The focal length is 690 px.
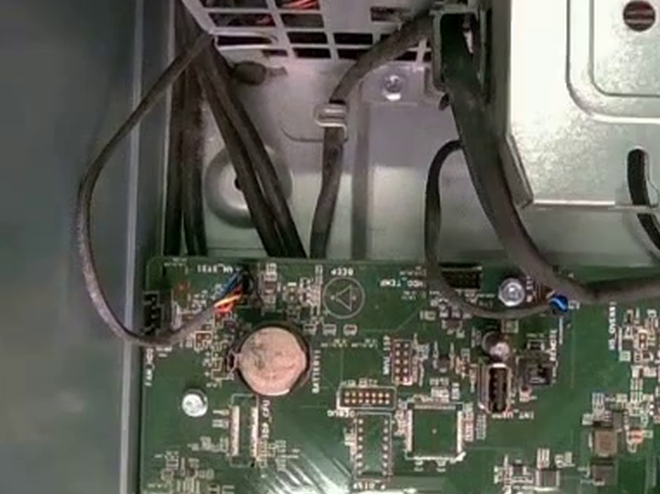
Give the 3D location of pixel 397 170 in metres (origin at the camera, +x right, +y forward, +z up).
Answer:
(0.022, 0.222, 0.025)

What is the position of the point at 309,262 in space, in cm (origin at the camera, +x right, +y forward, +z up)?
(-0.6, 20.8, -0.5)

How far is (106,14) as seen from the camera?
0.187m

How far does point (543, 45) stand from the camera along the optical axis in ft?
0.407

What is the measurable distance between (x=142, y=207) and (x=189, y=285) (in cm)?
2.7

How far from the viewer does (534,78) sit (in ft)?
0.406

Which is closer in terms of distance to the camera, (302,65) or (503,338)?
(503,338)

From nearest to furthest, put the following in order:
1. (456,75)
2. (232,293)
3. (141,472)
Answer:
(456,75)
(232,293)
(141,472)

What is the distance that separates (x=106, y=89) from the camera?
0.187 meters

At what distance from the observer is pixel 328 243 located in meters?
0.224

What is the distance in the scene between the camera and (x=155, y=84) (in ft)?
0.632

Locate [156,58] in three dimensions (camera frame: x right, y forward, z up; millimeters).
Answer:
(-52, 211, 57)

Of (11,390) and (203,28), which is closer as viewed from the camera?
(11,390)

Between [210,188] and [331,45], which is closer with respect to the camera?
[331,45]

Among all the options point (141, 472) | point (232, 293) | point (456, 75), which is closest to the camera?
point (456, 75)

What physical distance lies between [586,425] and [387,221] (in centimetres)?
8.8

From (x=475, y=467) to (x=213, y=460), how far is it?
0.258 feet

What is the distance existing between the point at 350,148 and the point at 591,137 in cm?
11.1

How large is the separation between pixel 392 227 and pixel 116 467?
10.9 centimetres

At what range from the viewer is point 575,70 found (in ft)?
0.404

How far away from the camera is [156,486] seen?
0.209 metres

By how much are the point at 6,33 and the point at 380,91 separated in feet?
0.373

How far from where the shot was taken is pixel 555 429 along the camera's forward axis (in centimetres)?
20.0
